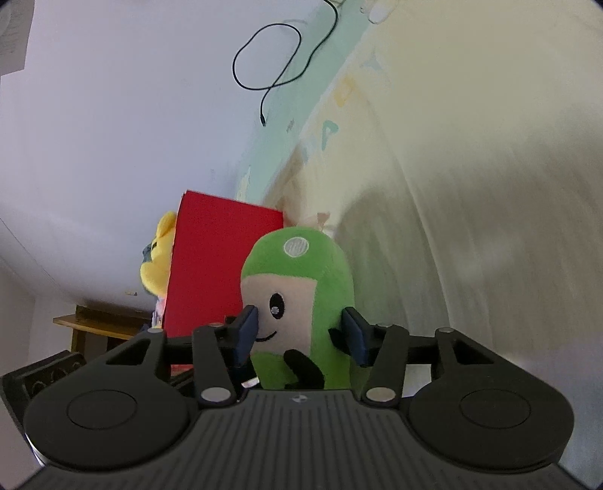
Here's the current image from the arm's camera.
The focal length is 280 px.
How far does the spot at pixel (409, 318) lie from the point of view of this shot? Around 155mm.
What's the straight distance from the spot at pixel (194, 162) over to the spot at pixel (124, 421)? Just about 834mm.
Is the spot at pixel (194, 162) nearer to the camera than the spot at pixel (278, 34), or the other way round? The spot at pixel (278, 34), it seems.
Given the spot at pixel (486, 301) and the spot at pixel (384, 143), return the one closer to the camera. The spot at pixel (486, 301), by the look of it.
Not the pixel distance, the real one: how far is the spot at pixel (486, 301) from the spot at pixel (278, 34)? 589mm
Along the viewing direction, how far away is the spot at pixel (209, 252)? The spot at pixel (209, 252) sits about 287mm away.
